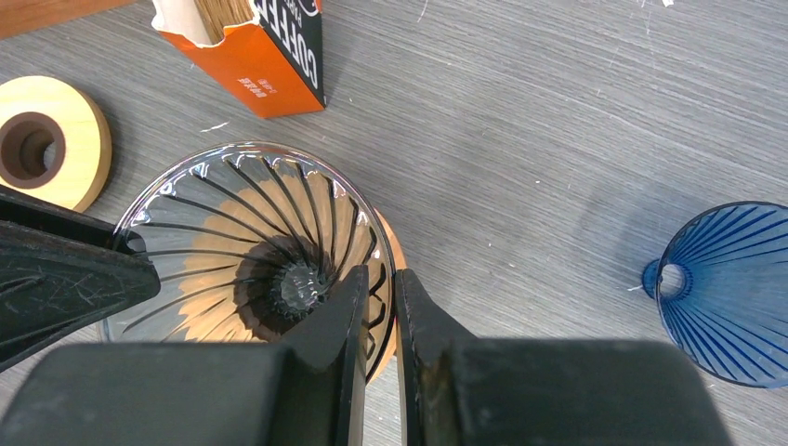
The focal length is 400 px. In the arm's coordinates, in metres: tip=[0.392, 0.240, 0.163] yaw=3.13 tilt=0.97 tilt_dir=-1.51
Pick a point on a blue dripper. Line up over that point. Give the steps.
Blue dripper: pixel (734, 288)
Going straight down, the gripper lands at: (381, 276)
Gap right in the image ≈ 0.204 m
Gap up in the image ≈ -0.010 m
Image right, in the arm's axes = (cos(yaw), sin(yaw)) = (cos(3.13), sin(3.13)) = (-1.000, 0.012)
Image up, in the arm's axes = (-sin(yaw), cos(yaw)) = (-0.012, -1.000)
Move = gap right × image right + gap up × image up = 0.204 × (-1.000, 0.012) + (-0.010) × (-0.012, -1.000) = (-0.204, 0.012) m
New position = tip + move = (0.392, 0.240) + (-0.204, 0.012) = (0.188, 0.252) m
Distance to move = √((-0.204)² + 0.012²) = 0.204 m
Already lined up (within 0.02 m)? 0.204 ≥ 0.02, so no
